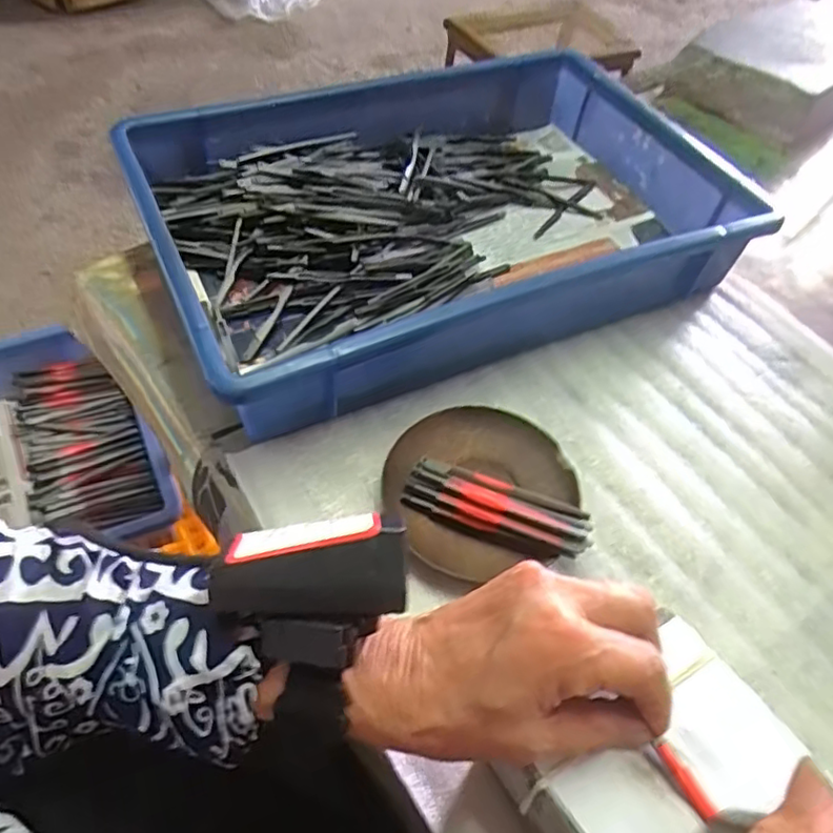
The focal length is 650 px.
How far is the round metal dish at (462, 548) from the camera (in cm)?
39.3
